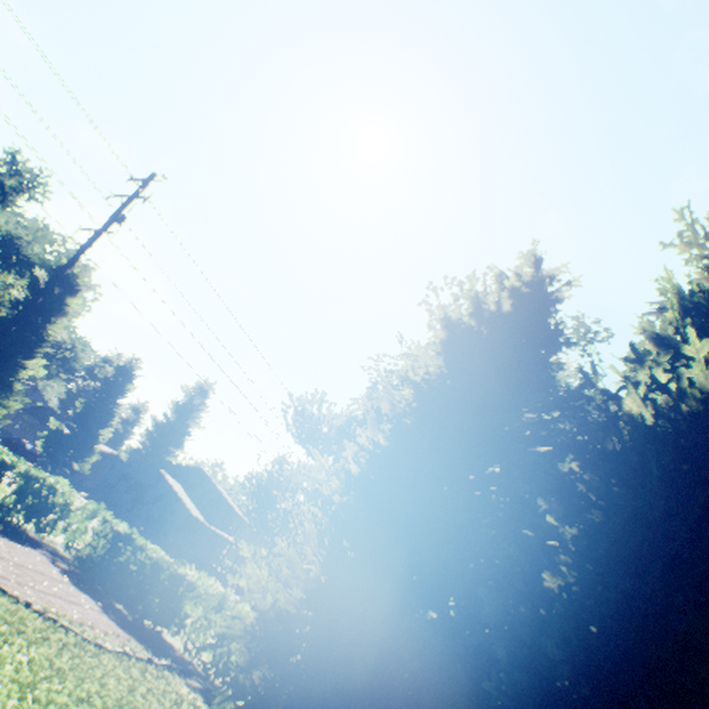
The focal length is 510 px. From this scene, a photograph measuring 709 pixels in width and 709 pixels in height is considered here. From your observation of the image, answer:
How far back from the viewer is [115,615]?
478 inches

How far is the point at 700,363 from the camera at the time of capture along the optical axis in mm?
8357

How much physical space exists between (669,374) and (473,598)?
535cm

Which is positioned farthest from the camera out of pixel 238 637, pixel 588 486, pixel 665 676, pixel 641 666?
pixel 588 486

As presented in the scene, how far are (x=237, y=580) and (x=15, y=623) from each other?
3588 mm

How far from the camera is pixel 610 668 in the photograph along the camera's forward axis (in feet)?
21.8

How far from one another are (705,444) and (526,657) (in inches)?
159

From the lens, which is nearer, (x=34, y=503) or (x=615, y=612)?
(x=615, y=612)

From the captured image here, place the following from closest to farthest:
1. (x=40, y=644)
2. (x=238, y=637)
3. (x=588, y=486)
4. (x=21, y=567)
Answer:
(x=40, y=644) < (x=238, y=637) < (x=588, y=486) < (x=21, y=567)

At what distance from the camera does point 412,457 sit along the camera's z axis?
10.4 meters

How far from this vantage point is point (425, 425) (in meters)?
9.79

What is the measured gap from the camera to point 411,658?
8604 mm

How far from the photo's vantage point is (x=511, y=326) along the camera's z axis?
11.9 metres

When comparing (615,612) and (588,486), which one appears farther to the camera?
(588,486)

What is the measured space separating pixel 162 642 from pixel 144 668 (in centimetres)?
346

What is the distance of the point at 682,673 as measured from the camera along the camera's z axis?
6.66m

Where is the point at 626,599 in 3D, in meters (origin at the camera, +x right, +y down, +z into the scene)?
(3.74, 3.43, 7.15)

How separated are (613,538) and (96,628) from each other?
1014 cm

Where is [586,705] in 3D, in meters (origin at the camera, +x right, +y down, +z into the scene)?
(3.45, 5.28, 7.56)

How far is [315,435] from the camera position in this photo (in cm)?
2991

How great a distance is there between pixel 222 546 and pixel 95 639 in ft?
207

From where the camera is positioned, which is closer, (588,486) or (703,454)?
(703,454)

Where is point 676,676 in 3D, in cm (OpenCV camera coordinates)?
(418, 423, 672)
